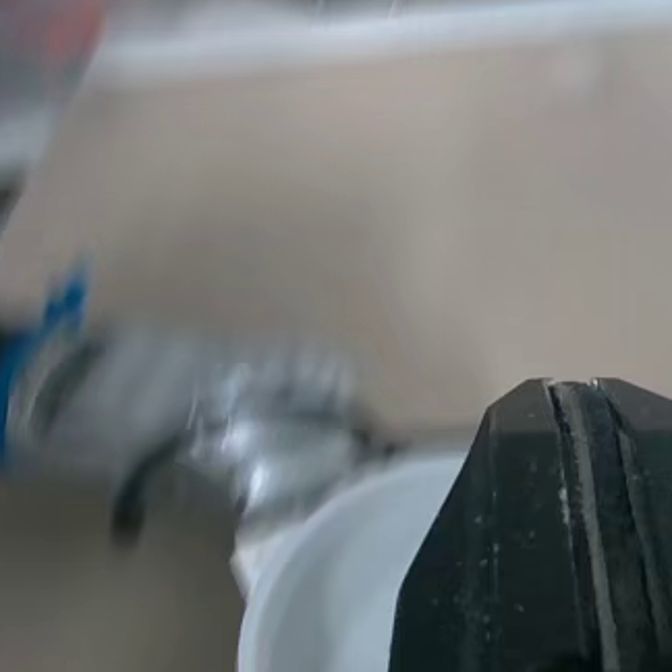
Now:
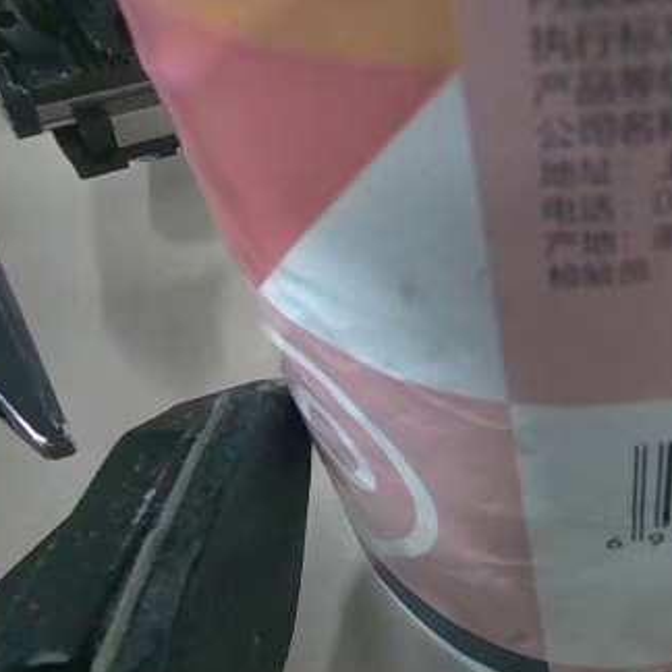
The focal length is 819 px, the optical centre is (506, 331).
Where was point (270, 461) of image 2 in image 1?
on the gripper
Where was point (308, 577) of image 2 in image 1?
out of view
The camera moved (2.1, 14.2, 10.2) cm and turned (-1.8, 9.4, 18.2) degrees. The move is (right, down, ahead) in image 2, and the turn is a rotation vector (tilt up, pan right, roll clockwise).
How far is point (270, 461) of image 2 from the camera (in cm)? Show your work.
In image 1: it moves with the camera, so can't triangulate
Depth by eye ≈ 7.7 cm
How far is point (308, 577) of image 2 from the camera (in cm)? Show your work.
In image 1: out of view, so can't triangulate
Depth by eye ≈ 10.4 cm
